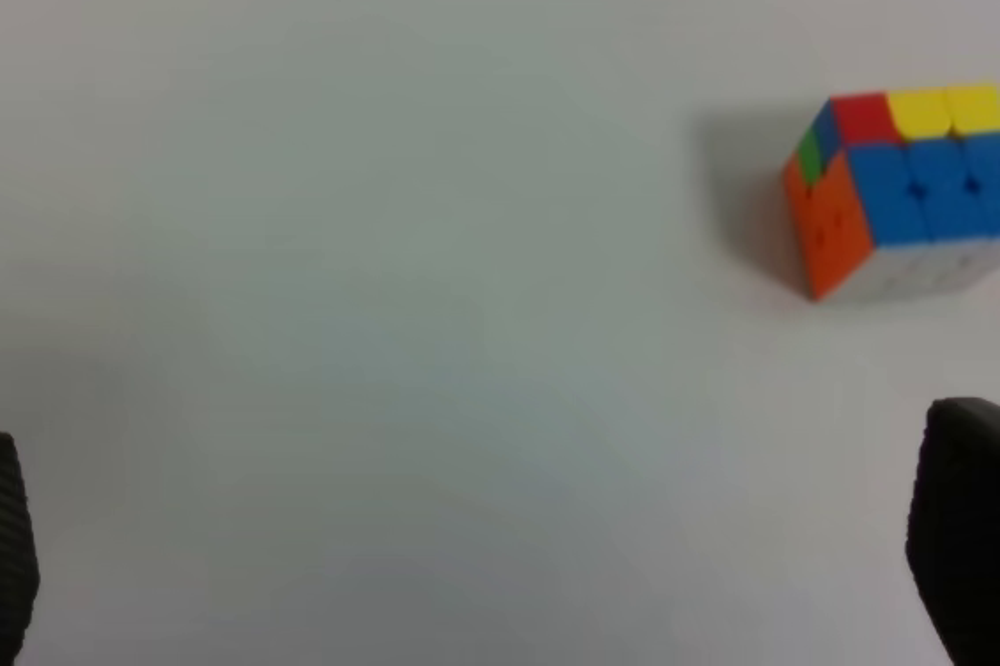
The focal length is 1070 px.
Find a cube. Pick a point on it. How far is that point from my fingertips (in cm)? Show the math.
Where the fingertips would meet: at (472, 494), depth ≈ 12.0 cm
Cube: at (891, 175), depth ≈ 34.1 cm
Ahead = object depth − fingertip depth = 34.1 − 12.0 = 22.1 cm
Right of the fingertips ≈ 13.8 cm
Down from the fingertips ≈ -4.9 cm
Straight-line distance = √(ahead² + right² + down²) = √(22.1² + 13.8² + (-4.9)²) = 26.5 cm
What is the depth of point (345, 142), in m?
0.406
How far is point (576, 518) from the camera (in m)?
0.357
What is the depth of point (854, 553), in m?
0.352
